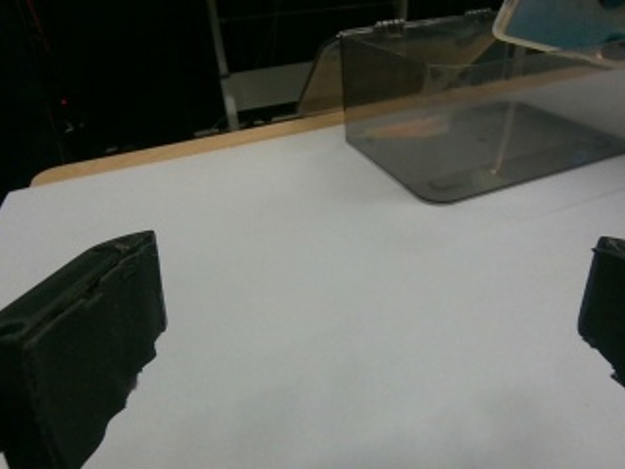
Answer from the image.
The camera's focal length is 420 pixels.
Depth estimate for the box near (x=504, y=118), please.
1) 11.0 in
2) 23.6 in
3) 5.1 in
1

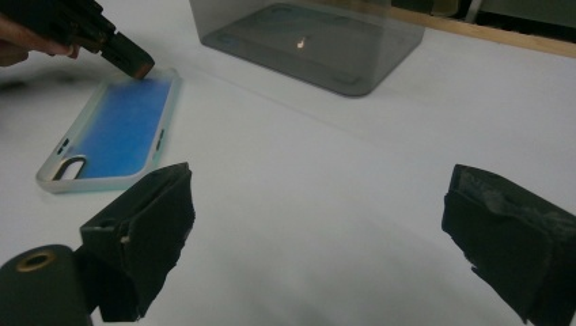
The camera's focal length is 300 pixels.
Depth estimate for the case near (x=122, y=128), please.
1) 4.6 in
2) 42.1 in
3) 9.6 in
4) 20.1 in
3

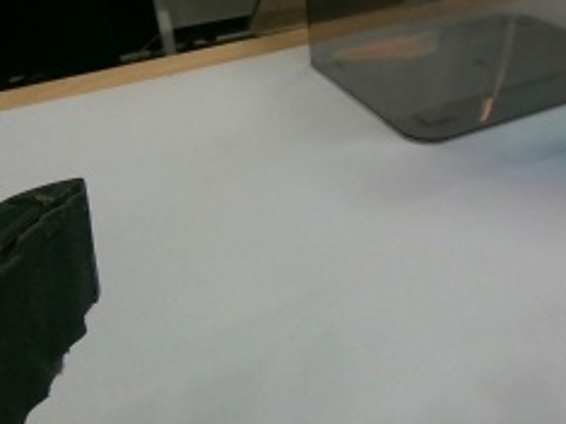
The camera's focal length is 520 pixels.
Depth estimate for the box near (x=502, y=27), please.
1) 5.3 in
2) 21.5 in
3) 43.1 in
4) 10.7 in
4

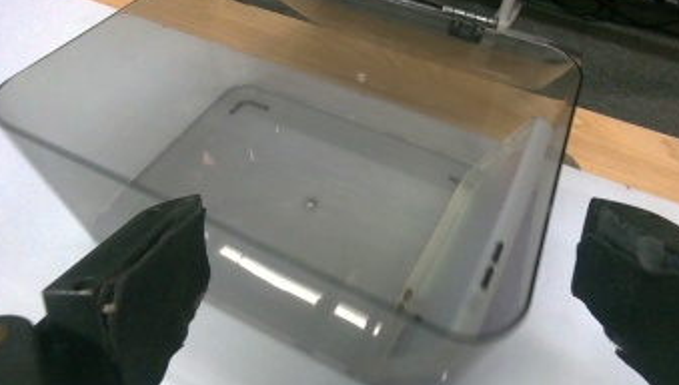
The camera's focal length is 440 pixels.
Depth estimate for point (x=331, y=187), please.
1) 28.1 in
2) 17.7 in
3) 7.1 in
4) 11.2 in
4

